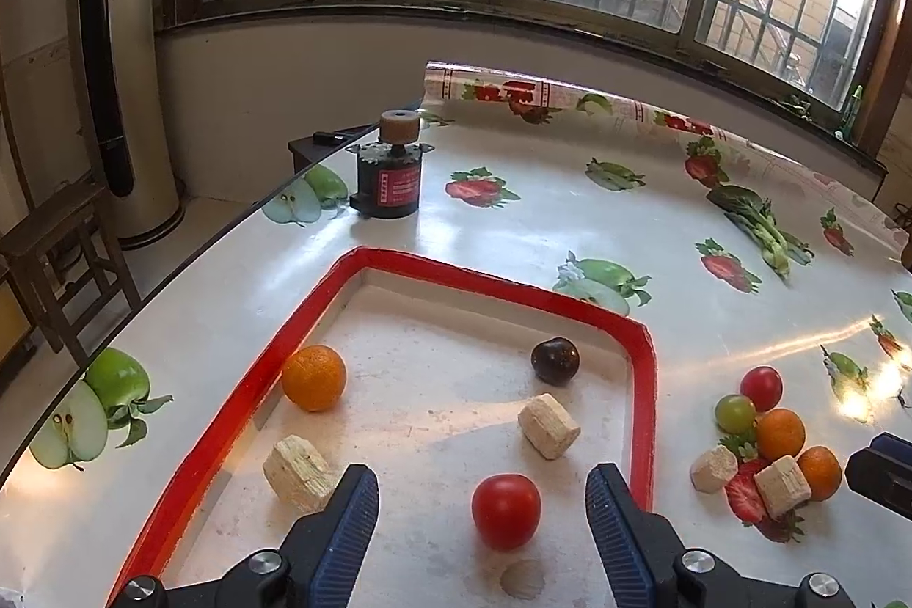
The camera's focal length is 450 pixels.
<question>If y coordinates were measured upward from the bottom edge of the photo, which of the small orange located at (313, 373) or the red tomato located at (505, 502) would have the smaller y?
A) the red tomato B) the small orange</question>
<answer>A</answer>
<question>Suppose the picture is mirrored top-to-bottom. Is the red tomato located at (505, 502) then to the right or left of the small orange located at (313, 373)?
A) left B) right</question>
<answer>B</answer>
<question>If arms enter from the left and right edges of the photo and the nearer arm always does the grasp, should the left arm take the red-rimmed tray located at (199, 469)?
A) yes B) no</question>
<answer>A</answer>
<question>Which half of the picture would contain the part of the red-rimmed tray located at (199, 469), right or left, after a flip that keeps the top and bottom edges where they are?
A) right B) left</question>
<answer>A</answer>
